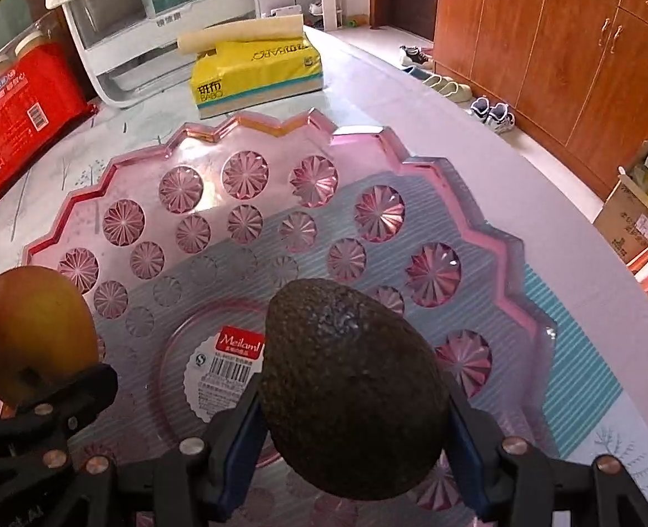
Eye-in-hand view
A string stretched from the point at 357,451 to the label sticker at 232,358 would measure 115 mm.
From the viewpoint of this photo, the dark avocado at 354,386 is 78 mm away.
The offset in depth of the point at 393,313 relative to the point at 357,451 is 27 mm.
Between the point at 321,505 and the point at 317,177, the one closer to the camera is the point at 321,505.
